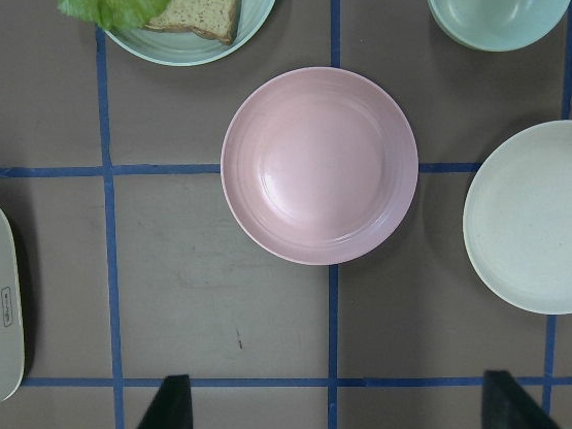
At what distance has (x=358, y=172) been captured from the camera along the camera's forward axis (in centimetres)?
50.9

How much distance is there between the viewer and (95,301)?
538 mm

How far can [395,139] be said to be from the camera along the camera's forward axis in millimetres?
501

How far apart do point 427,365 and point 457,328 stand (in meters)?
0.05

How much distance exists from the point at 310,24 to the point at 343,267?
0.26m

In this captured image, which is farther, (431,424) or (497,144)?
(431,424)

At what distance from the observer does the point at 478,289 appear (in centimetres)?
51.9

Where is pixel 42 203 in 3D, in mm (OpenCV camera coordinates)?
(-265, -12, 525)

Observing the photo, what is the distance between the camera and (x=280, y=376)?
0.54 m

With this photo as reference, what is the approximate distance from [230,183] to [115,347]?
22.9 cm

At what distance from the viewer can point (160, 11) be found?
46.8 cm

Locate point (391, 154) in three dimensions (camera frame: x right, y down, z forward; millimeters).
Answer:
(112, -64, 503)

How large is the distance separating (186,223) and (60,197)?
139 mm

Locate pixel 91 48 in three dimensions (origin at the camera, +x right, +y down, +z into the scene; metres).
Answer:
(-0.204, -0.173, 0.502)

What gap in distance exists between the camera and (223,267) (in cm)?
52.8

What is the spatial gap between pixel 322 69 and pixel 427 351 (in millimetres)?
327

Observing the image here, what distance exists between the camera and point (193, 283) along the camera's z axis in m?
0.53

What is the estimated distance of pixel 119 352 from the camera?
1.786 feet

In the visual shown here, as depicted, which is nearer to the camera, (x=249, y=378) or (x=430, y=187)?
(x=430, y=187)

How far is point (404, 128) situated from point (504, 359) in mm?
282

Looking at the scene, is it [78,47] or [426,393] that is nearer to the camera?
[78,47]
